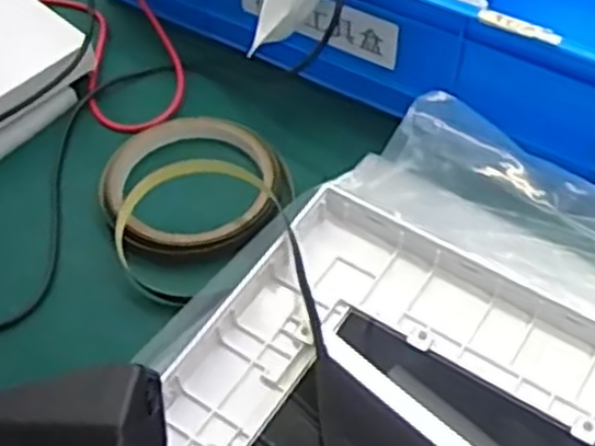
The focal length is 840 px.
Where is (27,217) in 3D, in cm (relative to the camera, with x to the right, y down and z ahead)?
(-14.1, -0.3, 43.4)

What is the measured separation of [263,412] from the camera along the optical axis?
0.352 meters

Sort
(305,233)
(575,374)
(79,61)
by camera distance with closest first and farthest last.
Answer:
(575,374), (305,233), (79,61)

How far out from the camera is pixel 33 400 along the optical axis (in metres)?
0.252

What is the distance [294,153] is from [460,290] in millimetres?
165

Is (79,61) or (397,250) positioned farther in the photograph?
(79,61)

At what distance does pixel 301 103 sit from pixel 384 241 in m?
0.134

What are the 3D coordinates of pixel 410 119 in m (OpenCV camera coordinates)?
(0.054, -0.049, 0.407)

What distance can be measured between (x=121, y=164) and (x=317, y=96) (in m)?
0.122

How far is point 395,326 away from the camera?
37.6 cm

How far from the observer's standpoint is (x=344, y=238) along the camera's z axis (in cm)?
40.2

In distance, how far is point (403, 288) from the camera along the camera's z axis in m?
0.388

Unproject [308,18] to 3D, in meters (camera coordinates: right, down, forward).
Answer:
(0.005, -0.107, 0.442)

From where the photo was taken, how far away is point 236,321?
1.230 feet

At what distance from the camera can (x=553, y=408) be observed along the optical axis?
1.152ft

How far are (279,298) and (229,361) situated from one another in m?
0.044

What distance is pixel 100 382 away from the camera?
0.823ft

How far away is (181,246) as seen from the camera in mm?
413

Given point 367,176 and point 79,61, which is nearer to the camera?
point 367,176

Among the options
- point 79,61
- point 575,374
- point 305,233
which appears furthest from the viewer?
point 79,61

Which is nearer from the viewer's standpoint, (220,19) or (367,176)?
(367,176)

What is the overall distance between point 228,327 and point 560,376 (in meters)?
0.143

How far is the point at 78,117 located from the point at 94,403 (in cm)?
26.7
